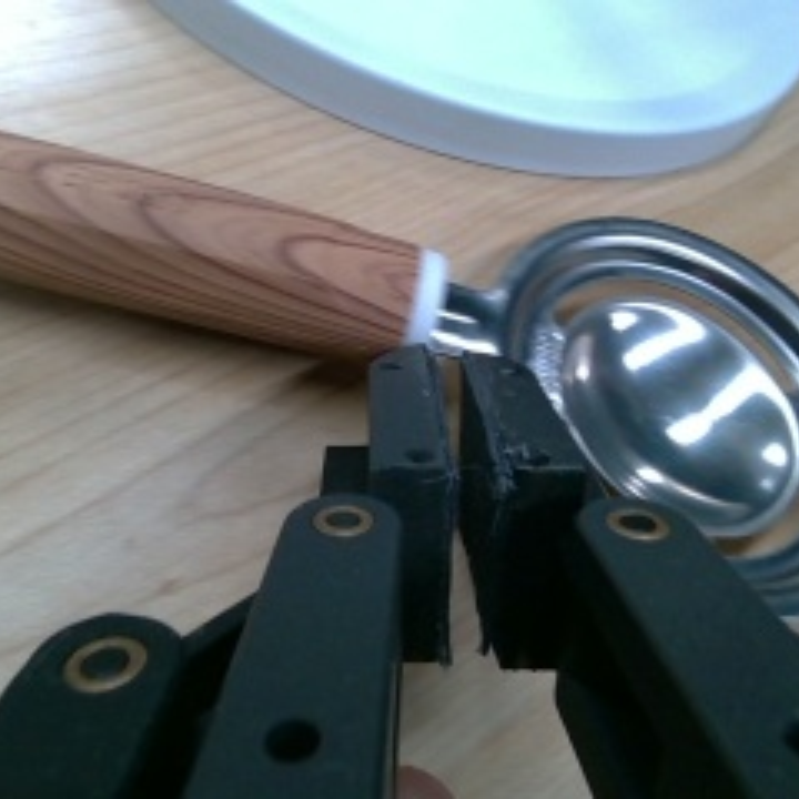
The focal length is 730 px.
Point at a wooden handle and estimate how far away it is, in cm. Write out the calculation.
Location: (51, 214)
Edges: (17, 282), (51, 143)
Apparent size = √((51 − 17)² + (282 − 143)²) = 143 px
Physical size ≈ 2.0 cm
Depth = focal length × physical size / apparent size = 730 × 2.0 / 143 = 10.2 cm
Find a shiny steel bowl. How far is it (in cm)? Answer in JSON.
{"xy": [710, 414], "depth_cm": 11.4}
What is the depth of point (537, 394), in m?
0.08
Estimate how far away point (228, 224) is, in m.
0.10
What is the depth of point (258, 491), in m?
0.10
